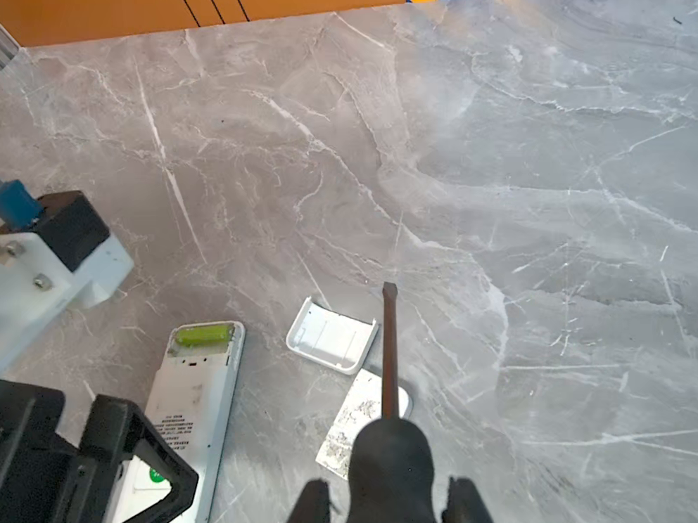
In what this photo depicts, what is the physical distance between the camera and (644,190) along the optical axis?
303 millimetres

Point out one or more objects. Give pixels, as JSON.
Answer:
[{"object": "black-and-yellow-handled screwdriver", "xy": [390, 452]}]

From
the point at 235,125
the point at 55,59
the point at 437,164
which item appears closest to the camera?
the point at 437,164

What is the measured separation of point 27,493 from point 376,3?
50.2 centimetres

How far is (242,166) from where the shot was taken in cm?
44.2

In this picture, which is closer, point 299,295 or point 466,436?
point 466,436

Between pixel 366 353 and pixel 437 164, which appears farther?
pixel 437 164

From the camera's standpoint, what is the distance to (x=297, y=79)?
1.605 ft

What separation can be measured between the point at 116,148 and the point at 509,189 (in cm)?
41.2

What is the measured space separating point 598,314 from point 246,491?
229 mm

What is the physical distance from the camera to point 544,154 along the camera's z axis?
13.54 inches

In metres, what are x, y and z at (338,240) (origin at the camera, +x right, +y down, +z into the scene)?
(-0.007, -0.016, 0.363)

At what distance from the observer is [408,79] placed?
436mm

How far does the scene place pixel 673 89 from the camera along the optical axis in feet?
1.10

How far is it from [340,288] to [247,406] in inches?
3.70

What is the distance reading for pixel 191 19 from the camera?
0.61 metres

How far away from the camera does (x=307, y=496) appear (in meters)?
0.09

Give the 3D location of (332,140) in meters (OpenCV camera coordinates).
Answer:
(-0.014, -0.103, 0.423)
